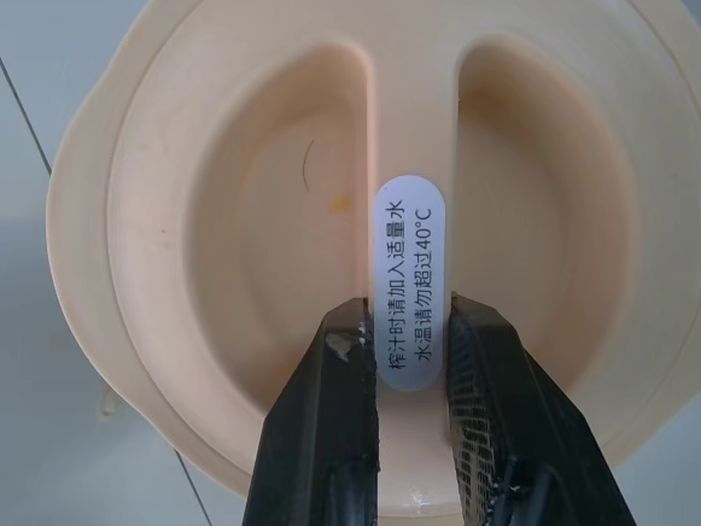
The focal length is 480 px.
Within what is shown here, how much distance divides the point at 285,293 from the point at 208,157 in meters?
0.036

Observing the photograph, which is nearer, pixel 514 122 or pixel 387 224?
pixel 387 224

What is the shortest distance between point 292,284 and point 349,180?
27 millimetres

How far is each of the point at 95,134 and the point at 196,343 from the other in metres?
0.044

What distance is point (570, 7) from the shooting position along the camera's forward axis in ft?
0.294

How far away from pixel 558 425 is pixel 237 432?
0.068 metres

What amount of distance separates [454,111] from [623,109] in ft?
0.118

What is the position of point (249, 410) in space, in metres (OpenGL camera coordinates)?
(-0.021, -0.031, -0.100)

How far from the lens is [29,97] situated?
0.267 meters

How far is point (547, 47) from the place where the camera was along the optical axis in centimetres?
8.9

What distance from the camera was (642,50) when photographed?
3.61 inches

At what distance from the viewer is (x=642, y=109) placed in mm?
92

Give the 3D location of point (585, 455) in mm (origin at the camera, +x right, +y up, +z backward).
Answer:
(30, -25, -60)

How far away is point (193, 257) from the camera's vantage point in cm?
9.3

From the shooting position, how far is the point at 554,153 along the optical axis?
0.104 m

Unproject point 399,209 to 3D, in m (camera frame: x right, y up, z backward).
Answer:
(0.009, 0.009, -0.083)

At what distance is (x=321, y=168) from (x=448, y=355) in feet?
0.163

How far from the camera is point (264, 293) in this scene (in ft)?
0.357

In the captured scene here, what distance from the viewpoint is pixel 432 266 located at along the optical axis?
0.274 ft
